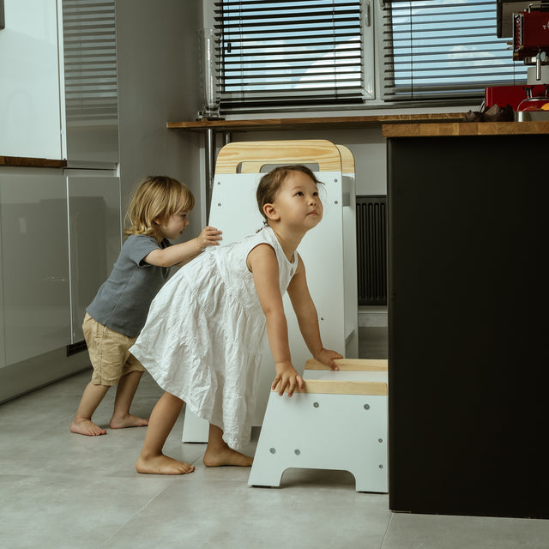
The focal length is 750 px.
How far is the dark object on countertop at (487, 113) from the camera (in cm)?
134.5
